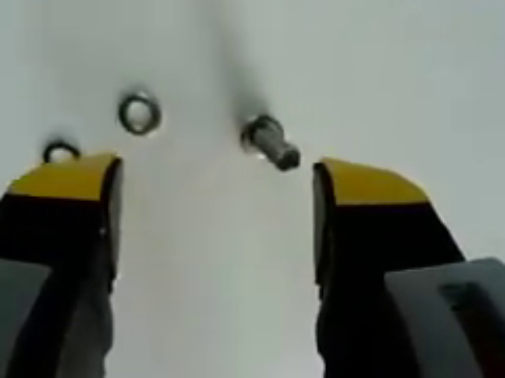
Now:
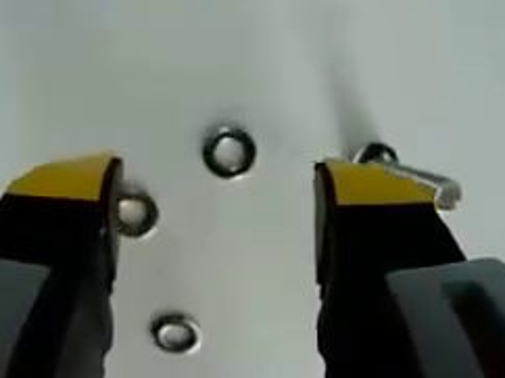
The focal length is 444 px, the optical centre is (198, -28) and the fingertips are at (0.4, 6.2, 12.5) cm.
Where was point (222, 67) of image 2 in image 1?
[134, 44]
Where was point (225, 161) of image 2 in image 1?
[134, 120]
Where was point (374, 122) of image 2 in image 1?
[266, 98]
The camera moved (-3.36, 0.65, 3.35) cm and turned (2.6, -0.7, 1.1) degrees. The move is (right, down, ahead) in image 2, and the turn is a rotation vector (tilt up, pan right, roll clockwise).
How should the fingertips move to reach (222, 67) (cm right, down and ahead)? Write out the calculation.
In image 1: (134, 44)
Lens distortion: small
Corrected for the turn = (134, 44) rotated by (-2.6, 0.7, -1.1) degrees = (141, 66)
Shift in x = 141 - 222 = -81 px
Pixels from centre = 141 - 198 = -57 px
Depth = (focal length × move right - pixels from centre × move ahead) / shift = (444 × (-3.36) - (-57) × 3.35) / (-81) = (-1491.84 - (-190.95)) / (-81) = -1300.89 / (-81) = 16.1 cm
Right of the camera = (x - centre x) × depth / focal length = (222 - 198) × 16.1 / 444 = 0.9 cm
Down from the camera = (y - centre y) × depth / focal length = (67 - (-28)) × 16.1 / 444 = 3.4 cm
From the fingertips = (right, down, depth) - fingertips = (0.9, 3.4, 16.1) - (0.4, 6.2, 12.5) = (0.5, -2.8, 3.6) cm
Between the fingers? no
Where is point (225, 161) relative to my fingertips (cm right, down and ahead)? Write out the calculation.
In image 1: (134, 120)
Lens distortion: large, but it mostly cancels out here
Corrected for the turn = (134, 120) rotated by (-2.6, 0.7, -1.1) degrees = (142, 144)
Shift in x = 142 - 225 = -83 px
Pixels from centre = 142 - 198 = -56 px
Depth = (focal length × move right - pixels from centre × move ahead) / shift = (444 × (-3.36) - (-56) × 3.35) / (-83) = (-1491.84 - (-187.6)) / (-83) = -1304.24 / (-83) = 15.7 cm
Right of the camera ≈ 1.0 cm
Down from the camera ≈ 7.1 cm
From the fingertips = (right, down, depth) - fingertips = (1.0, 7.1, 15.7) - (0.4, 6.2, 12.5) = (0.6, 0.9, 3.2) cm
Between the fingers? no
